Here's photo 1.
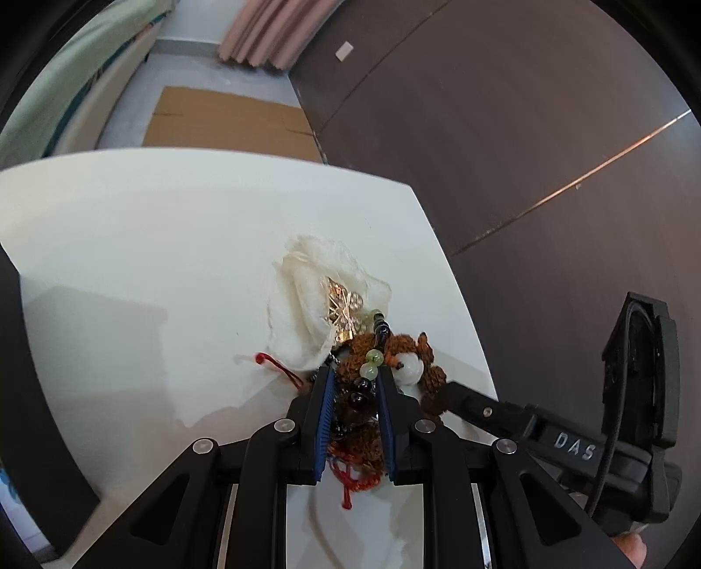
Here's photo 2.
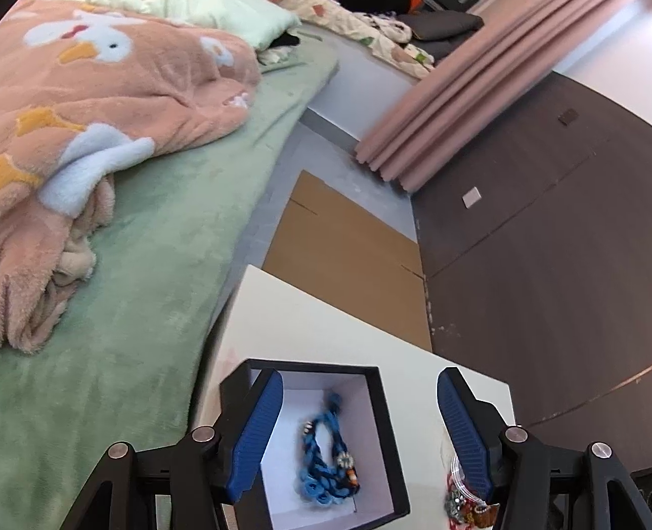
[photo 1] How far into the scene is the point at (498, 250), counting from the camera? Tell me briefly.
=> About 52.9 cm.
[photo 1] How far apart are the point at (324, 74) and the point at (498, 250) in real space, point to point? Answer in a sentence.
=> It comes to 107.5 cm.
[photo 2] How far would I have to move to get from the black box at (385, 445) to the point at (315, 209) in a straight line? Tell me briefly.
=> Roughly 105.5 cm.
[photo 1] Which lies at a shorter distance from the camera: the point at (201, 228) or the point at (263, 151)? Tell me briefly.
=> The point at (201, 228), it seems.
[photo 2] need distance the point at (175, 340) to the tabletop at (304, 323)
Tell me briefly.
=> Roughly 11.9 cm in a straight line.
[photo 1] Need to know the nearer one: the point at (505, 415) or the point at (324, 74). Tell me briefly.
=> The point at (505, 415).
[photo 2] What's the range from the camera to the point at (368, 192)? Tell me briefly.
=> Depth: 152.7 cm.
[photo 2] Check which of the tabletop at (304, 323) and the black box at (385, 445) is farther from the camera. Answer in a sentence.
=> The farther one is the tabletop.
